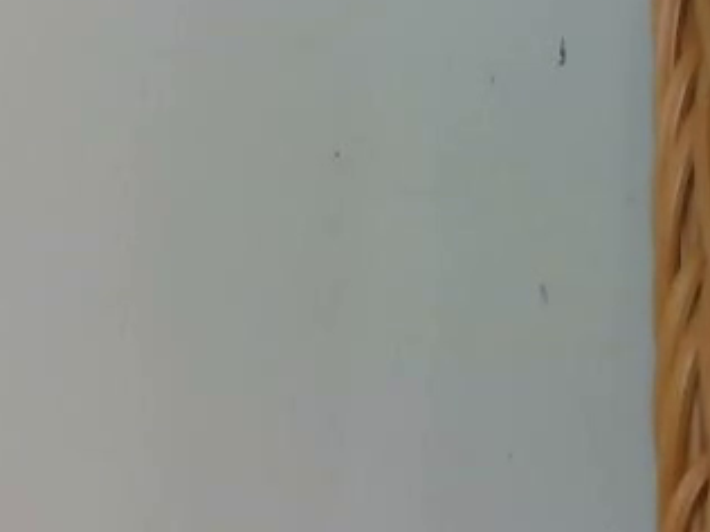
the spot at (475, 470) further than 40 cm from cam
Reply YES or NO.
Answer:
NO
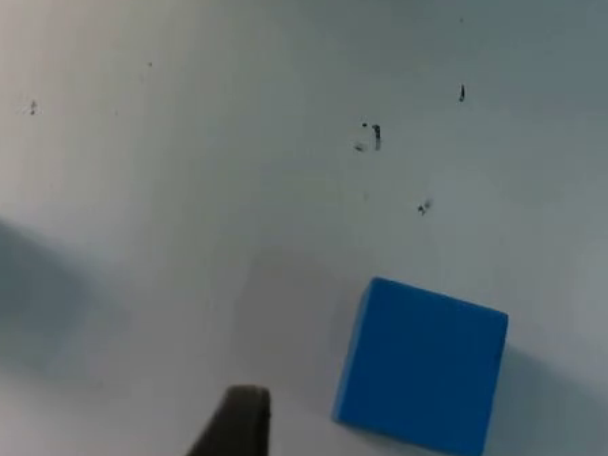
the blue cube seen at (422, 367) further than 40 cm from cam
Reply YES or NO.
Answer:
NO
